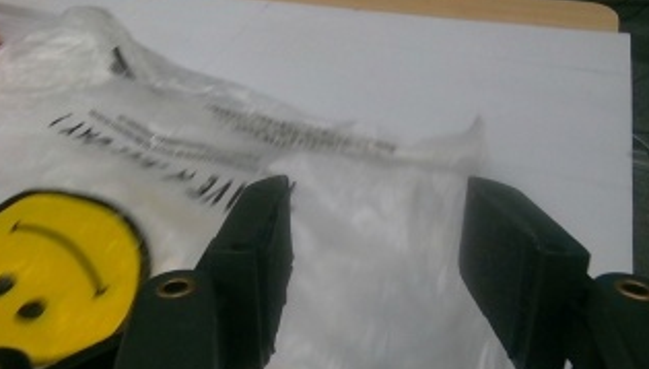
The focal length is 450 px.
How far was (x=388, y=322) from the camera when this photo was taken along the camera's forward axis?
0.558ft

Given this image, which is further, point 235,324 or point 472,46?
point 472,46

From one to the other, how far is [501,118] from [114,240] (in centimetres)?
21.9

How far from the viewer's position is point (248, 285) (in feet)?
0.240

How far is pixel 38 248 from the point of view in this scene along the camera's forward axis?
0.223m

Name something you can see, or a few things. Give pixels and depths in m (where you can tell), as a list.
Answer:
- white board [481, 66]: 0.295 m
- clear plastic bag [349, 262]

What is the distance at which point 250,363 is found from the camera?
0.252ft

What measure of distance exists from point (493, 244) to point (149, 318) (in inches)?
2.49

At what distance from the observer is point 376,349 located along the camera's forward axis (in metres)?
0.165

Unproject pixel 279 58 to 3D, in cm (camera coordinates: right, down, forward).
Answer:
(-3.2, -8.8, 31.9)

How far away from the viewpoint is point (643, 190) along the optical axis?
3.495 ft

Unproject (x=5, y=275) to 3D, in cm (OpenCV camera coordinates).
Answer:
(-15.0, 4.3, 21.4)

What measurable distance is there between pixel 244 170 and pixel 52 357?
0.393ft

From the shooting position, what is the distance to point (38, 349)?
18.6cm

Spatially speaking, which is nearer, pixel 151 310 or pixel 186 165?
pixel 151 310

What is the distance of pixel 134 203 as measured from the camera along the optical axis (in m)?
0.238

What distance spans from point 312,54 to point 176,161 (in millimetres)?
126

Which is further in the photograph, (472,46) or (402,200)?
(472,46)
